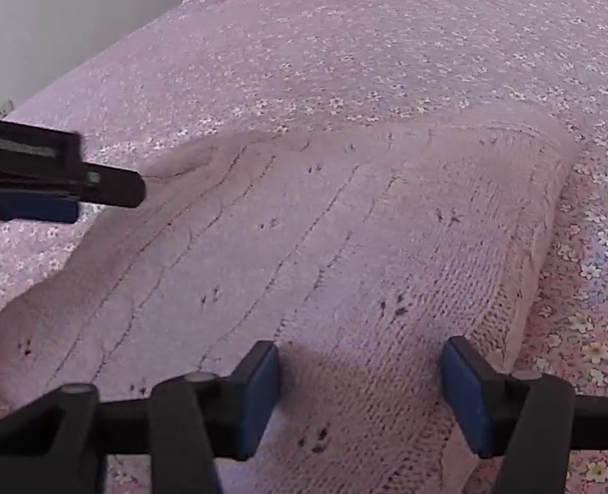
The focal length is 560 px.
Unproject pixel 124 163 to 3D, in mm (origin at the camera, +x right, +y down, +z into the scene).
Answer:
(-162, -73, 482)

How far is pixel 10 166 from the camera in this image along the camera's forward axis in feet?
0.670

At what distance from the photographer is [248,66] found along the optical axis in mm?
592

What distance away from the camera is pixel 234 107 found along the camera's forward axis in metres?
0.498

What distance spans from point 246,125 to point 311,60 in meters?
0.136

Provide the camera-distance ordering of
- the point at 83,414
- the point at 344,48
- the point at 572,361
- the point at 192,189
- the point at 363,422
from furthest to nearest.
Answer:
1. the point at 344,48
2. the point at 192,189
3. the point at 572,361
4. the point at 363,422
5. the point at 83,414

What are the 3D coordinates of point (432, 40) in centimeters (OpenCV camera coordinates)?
(12.1, -19.8, 50.0)

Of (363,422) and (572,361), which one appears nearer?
(363,422)

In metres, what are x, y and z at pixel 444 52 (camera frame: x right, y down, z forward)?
(0.124, -0.175, 0.471)

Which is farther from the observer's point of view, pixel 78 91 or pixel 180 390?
pixel 78 91

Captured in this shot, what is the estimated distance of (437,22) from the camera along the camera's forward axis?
0.538 metres

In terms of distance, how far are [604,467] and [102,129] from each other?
57.4cm

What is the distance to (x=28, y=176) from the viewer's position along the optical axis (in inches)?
8.25

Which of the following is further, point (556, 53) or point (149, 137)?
point (149, 137)

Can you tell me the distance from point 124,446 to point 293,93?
431 mm

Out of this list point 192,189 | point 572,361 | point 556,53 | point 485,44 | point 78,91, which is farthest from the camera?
point 78,91

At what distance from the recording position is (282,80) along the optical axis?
0.524 meters

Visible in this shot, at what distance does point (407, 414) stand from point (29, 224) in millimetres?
423

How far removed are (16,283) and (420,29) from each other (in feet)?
1.456

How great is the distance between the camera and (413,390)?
13.7cm

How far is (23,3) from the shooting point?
1651mm

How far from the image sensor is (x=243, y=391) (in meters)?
0.105

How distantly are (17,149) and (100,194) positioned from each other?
43 millimetres
